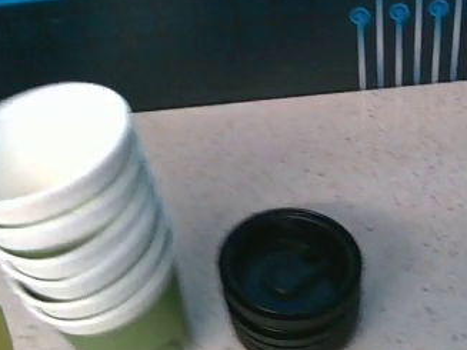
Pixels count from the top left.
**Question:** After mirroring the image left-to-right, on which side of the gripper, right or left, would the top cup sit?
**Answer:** right

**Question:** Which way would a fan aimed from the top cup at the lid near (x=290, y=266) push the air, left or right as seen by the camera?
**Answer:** right

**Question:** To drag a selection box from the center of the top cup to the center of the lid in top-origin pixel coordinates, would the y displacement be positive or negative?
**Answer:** positive

